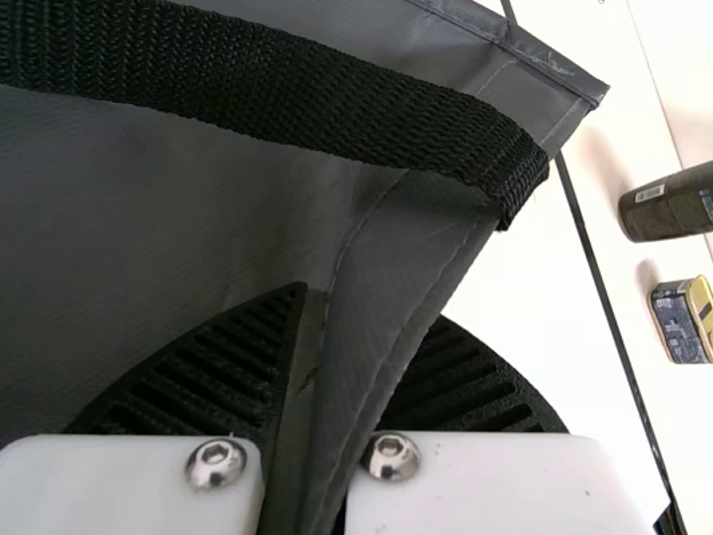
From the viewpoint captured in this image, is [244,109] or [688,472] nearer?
[244,109]

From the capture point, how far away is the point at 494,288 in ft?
1.439

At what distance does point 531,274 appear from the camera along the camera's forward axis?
47.0 centimetres

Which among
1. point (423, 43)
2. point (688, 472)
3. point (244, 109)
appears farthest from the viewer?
point (688, 472)

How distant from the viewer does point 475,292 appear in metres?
0.424

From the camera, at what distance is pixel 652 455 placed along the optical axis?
20.86 inches

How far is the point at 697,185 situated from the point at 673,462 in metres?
0.294

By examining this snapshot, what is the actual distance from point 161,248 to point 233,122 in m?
0.057

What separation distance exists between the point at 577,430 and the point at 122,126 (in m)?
0.443

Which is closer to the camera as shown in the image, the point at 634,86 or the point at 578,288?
the point at 578,288

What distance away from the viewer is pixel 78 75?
0.442 ft

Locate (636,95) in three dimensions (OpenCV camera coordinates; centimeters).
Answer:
(36.9, -22.7, 66.6)

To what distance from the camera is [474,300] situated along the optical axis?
423 mm

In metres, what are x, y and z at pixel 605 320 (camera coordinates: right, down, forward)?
(0.253, 0.054, 0.523)

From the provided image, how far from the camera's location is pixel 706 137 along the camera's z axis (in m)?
0.678

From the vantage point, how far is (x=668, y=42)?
2.259 ft

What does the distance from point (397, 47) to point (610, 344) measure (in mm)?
412
